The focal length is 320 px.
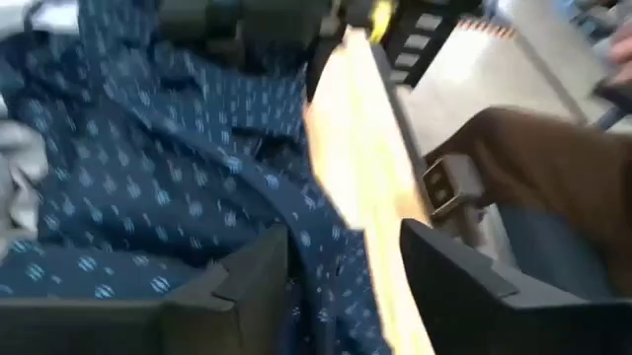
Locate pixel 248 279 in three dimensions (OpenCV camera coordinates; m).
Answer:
(-0.015, 0.020, 0.066)

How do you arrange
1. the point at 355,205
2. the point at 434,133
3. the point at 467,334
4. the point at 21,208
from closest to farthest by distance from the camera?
the point at 467,334, the point at 21,208, the point at 355,205, the point at 434,133

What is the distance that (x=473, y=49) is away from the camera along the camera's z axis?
8.271 ft

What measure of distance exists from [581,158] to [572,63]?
3047 millimetres

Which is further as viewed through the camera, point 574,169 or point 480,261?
point 574,169

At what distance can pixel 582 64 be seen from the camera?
2958 mm

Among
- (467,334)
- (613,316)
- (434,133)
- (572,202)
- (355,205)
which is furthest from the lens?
(434,133)

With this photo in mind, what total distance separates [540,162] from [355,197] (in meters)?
0.608

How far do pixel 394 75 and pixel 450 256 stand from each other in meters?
0.752

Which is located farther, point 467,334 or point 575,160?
point 575,160

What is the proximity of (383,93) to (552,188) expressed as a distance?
51.6cm

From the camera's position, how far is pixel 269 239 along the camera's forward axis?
0.088 meters

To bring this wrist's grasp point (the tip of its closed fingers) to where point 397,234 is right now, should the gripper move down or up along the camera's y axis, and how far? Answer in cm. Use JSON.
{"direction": "down", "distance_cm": 3.3}

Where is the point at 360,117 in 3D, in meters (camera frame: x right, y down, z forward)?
(0.052, -0.079, 0.397)

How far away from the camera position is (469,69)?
232.5 cm

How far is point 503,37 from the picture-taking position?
2.828m

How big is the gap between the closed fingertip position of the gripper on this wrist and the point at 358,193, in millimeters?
223

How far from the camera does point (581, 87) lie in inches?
105.05

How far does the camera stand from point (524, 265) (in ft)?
1.876

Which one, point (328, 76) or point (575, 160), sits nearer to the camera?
point (328, 76)

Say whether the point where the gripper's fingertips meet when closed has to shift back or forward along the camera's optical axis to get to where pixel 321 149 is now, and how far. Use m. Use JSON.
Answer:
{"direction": "forward", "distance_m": 0.239}

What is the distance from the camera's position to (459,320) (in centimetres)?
7.0

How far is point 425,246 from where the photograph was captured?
3.37 inches

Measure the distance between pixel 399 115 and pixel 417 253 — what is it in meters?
0.356

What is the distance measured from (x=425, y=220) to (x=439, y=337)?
0.262m

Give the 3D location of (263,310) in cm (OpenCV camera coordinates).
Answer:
(-1.3, 3.0, 7.5)

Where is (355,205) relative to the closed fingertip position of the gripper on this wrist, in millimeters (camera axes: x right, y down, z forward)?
(26, 5, 211)
